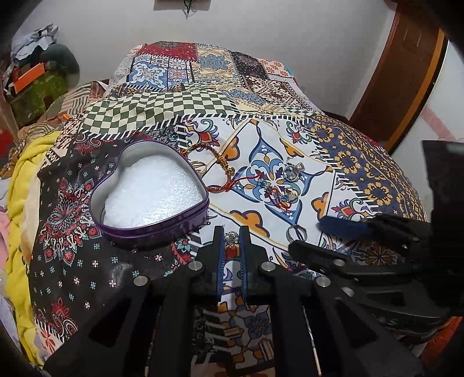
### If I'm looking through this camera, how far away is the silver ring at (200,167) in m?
The estimated depth of the silver ring at (200,167) from the camera is 0.197 meters.

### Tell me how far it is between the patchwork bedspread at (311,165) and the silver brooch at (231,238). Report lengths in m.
Measured point to point, the patchwork bedspread at (311,165) and the silver brooch at (231,238) are 0.155 meters apart.

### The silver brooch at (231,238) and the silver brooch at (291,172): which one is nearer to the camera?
Between the silver brooch at (291,172) and the silver brooch at (231,238), the nearer to the camera turns out to be the silver brooch at (231,238).

